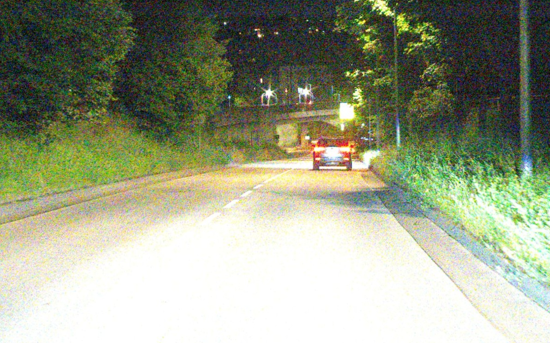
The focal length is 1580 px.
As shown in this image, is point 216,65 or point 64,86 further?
point 216,65

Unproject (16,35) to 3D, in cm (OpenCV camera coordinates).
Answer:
(-707, -371, 4347)

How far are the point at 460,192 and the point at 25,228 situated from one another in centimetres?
724

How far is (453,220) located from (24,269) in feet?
29.6

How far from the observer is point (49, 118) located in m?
45.4

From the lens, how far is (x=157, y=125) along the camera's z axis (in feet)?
236

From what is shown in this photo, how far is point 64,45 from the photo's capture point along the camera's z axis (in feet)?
139

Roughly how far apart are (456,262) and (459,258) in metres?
0.51

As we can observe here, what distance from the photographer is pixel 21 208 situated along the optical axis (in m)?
28.9

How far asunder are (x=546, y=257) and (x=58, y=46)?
1149 inches

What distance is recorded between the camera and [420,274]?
17128 mm

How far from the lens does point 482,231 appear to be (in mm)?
21078

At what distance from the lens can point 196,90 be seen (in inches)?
2840

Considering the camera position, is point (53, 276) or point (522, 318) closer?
point (522, 318)

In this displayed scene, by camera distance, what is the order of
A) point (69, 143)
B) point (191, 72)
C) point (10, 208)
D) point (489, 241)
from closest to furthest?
point (489, 241)
point (10, 208)
point (69, 143)
point (191, 72)

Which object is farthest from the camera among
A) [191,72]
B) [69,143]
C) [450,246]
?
[191,72]

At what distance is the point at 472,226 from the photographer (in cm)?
2238

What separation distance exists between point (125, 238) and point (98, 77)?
20.2m

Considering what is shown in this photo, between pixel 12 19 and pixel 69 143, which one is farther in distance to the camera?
pixel 69 143

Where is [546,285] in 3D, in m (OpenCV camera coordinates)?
(2.40, 1.00, 14.00)

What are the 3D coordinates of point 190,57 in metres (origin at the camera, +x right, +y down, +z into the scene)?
(-4.00, -5.34, 74.57)

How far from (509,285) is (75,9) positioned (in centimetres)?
2755

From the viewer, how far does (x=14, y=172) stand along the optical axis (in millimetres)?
32433
